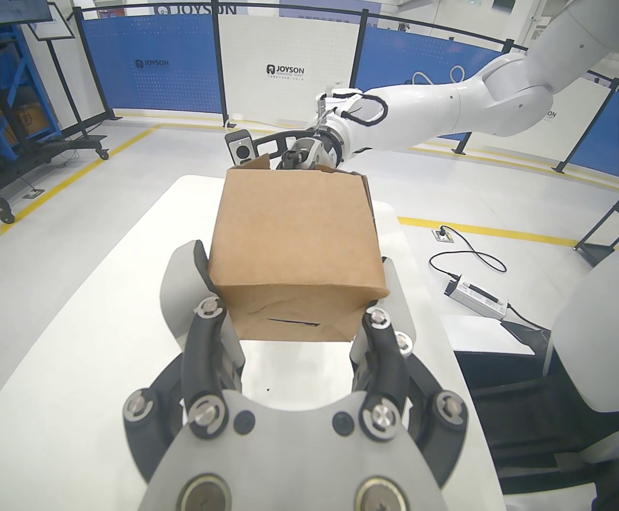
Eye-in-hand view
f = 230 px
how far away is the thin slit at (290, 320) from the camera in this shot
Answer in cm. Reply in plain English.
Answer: The thin slit at (290, 320) has a depth from the camera of 12.1 cm.
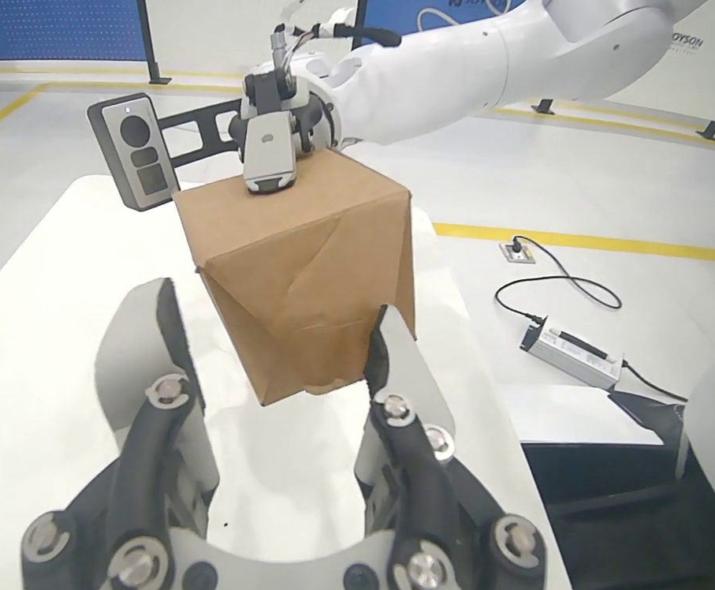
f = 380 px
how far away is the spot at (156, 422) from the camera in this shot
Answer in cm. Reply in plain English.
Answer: The spot at (156, 422) has a depth from the camera of 7.3 cm.
